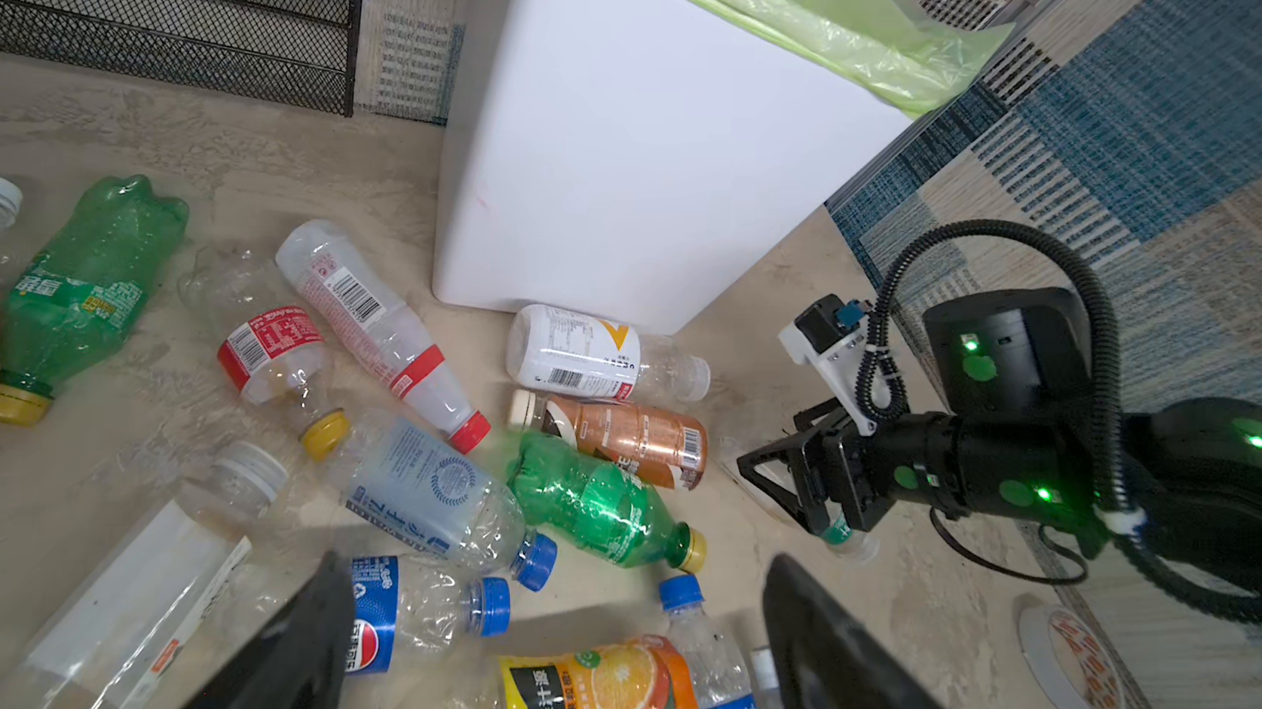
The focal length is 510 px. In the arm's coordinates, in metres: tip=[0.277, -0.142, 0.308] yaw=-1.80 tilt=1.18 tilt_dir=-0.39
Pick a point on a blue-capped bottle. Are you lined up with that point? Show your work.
Blue-capped bottle: at (411, 612)
Where the gripper would land, going straight down: (381, 683)
Gap right in the picture: about 0.003 m
Gap up in the picture: about 0.027 m
Picture right, in the arm's axes = (cos(yaw), sin(yaw)) = (cos(-1.80), sin(-1.80)) = (-0.227, -0.974)
Picture up, in the arm's axes = (-sin(yaw), cos(yaw)) = (0.974, -0.227)
Move = gap right * picture right + gap up * picture up = 0.003 * (-0.227, -0.974) + 0.027 * (0.974, -0.227) = (0.026, -0.009) m
New position = tip + move = (0.277, -0.142) + (0.026, -0.009) = (0.303, -0.151) m
Length of the move = sqrt(0.026^2 + (-0.009)^2) = 0.028 m
Lined up (within 0.02 m)? 0.028 >= 0.02, so no
